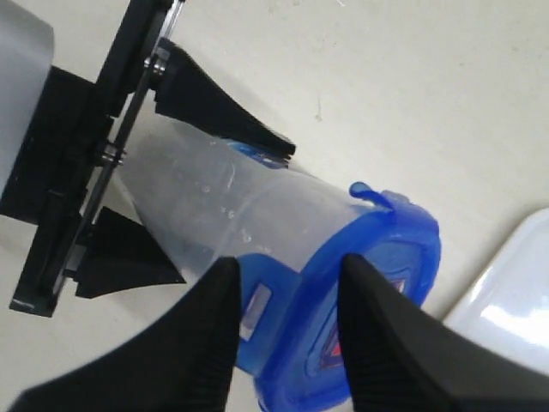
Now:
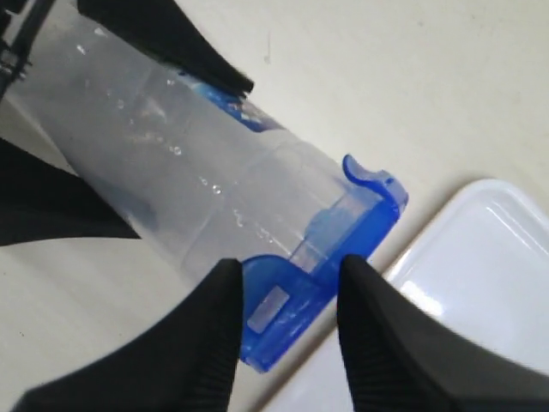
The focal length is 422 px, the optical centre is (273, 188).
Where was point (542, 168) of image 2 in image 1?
out of view
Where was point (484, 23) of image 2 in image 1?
[526, 58]
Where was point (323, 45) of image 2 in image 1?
[368, 99]
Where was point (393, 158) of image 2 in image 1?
[449, 194]
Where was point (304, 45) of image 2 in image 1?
[350, 102]
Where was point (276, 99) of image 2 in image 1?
[329, 152]
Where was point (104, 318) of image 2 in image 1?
hidden
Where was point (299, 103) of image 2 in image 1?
[351, 153]
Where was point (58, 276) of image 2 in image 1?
[156, 320]
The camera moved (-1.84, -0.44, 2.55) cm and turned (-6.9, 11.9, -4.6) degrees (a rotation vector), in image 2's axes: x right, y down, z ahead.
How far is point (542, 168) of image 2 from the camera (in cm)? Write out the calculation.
Match in image 1: out of view, so can't triangulate
Depth: about 27.0 cm
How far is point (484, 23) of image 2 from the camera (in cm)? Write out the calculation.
Match in image 1: (526, 58)
Lens distortion: small
With the camera's turn undone = (526, 58) rotated by (6.9, -11.9, 4.6) degrees = (437, 32)
Parallax in x = 437 - 484 = -47 px
Pixels from centre = 437 - 273 = 164 px
Depth = (focal length * move right - pixels from centre * move ahead) / parallax = (422 * (-1.84) - 164 * 2.55) / (-47) = (-776.48 - 418.2) / (-47) = -1194.68 / (-47) = 25.4 cm
